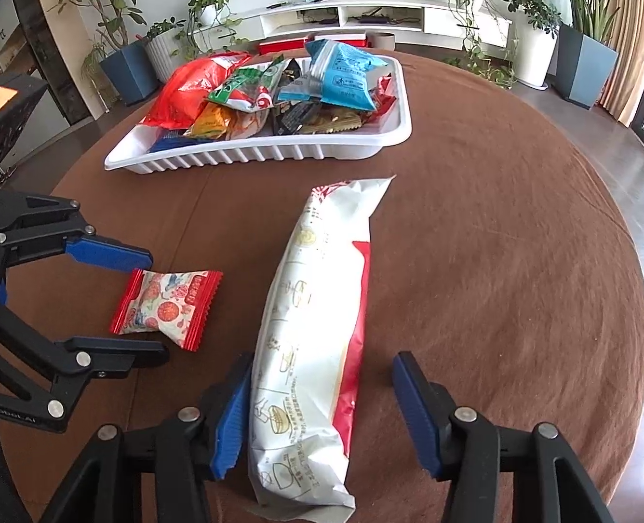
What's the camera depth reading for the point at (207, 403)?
Close to 0.083 m.

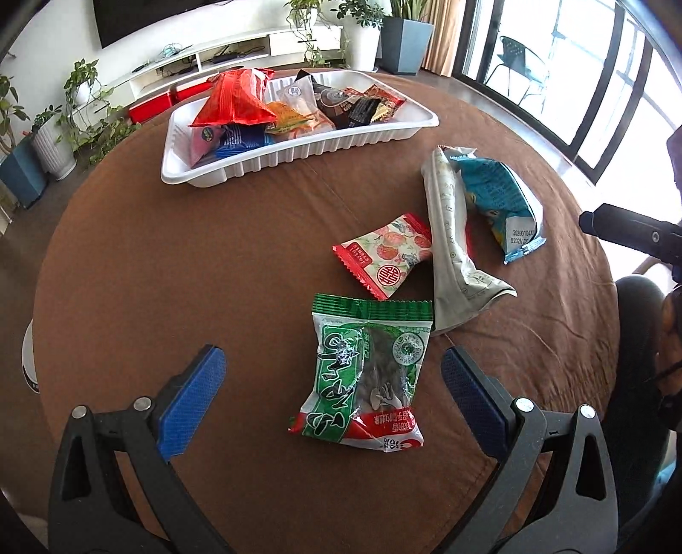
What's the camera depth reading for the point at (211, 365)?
Close to 0.094 m.

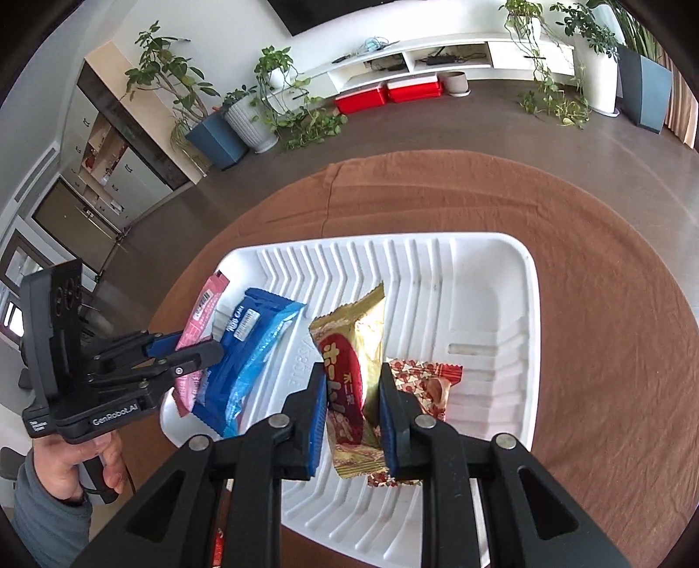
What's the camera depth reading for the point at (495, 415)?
Close to 0.117 m.

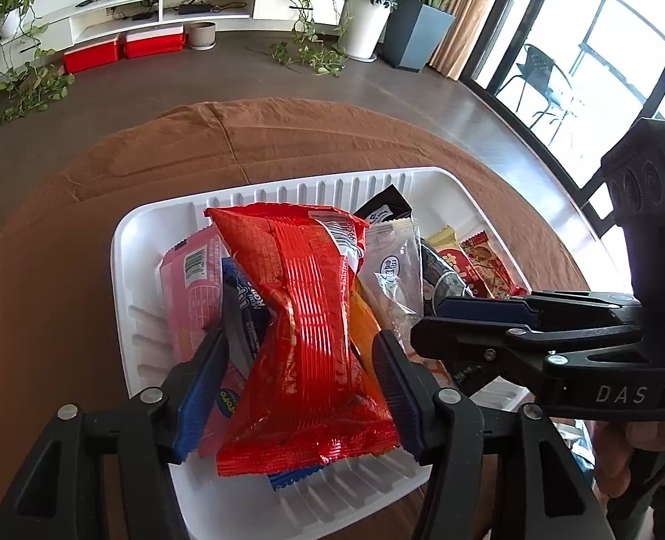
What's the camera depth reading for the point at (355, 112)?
Close to 0.324 m.

